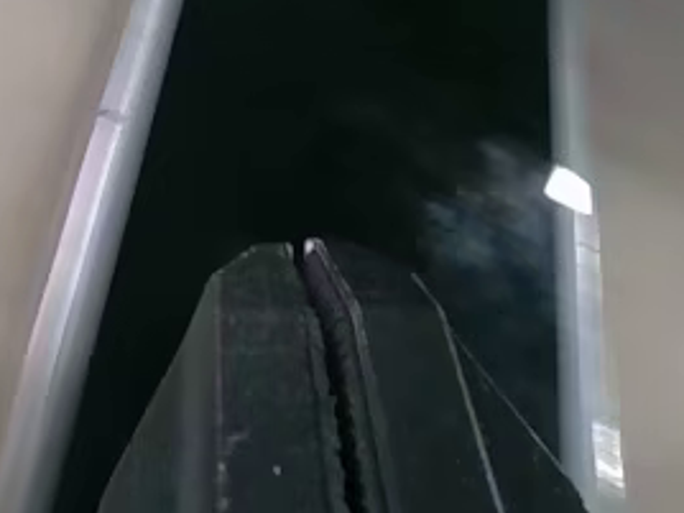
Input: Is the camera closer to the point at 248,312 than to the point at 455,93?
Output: yes
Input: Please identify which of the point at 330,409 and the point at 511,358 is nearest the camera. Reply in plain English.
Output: Looks like the point at 330,409.
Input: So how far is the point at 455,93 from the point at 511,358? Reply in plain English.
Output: It comes to 0.038 m.
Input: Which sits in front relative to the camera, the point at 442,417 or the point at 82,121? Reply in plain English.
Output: The point at 442,417 is nearer the lens.
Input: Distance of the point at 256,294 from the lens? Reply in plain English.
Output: I'd estimate 0.079 m.
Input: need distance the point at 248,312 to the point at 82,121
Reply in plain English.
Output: Looks like 0.057 m.
